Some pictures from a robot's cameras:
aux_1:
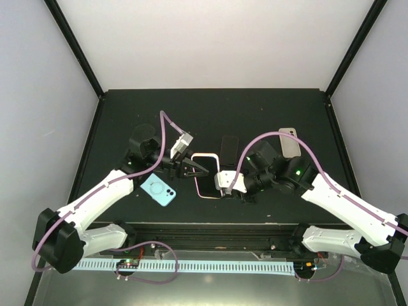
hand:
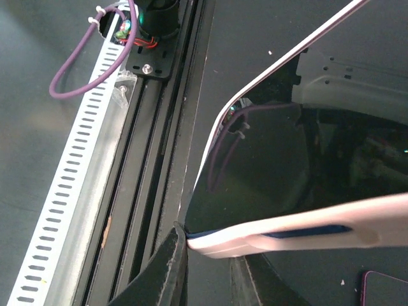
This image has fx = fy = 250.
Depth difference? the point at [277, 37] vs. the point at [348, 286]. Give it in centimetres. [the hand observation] Around 13.2 centimeters.
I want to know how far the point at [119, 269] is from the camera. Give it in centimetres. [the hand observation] Around 30.1 centimeters.
